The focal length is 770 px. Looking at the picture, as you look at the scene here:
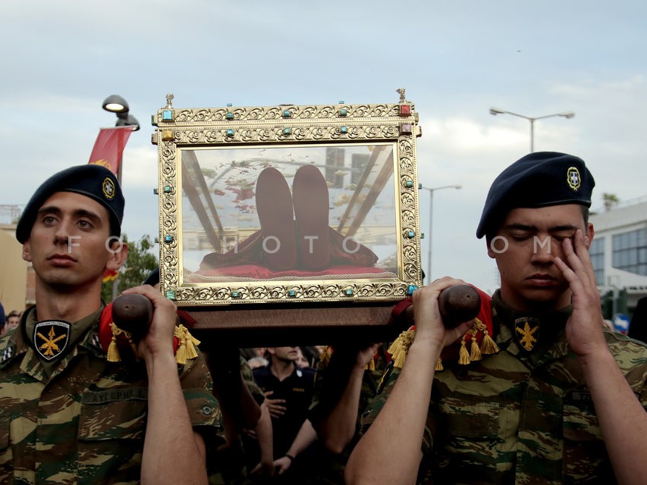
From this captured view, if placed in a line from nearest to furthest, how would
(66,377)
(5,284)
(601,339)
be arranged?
(601,339)
(66,377)
(5,284)

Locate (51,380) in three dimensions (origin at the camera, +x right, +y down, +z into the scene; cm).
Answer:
(-99, 50, 280)

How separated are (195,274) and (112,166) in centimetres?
594

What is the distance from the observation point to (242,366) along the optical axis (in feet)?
16.8

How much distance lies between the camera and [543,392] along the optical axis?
264 cm

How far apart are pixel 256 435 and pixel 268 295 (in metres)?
2.70

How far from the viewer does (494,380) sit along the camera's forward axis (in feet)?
8.90

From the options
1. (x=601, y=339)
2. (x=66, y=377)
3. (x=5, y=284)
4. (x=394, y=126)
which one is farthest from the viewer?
(x=5, y=284)

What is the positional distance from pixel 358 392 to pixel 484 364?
7.37 feet

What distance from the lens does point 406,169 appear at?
332 centimetres

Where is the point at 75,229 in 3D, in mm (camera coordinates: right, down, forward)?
(-936, -50, 2896)

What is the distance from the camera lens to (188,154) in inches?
132

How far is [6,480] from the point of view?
2663 mm

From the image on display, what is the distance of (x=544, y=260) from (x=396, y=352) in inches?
23.0

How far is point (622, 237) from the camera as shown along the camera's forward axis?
164 ft

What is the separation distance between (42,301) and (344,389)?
2.36 metres

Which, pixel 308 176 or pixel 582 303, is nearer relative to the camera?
pixel 582 303

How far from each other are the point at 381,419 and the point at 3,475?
52.9 inches

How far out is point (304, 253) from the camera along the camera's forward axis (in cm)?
330

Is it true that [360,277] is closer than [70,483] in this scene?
No

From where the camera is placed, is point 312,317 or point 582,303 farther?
point 312,317

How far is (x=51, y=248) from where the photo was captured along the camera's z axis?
283cm

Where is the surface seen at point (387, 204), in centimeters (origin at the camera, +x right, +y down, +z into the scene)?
(27, -16, 332)
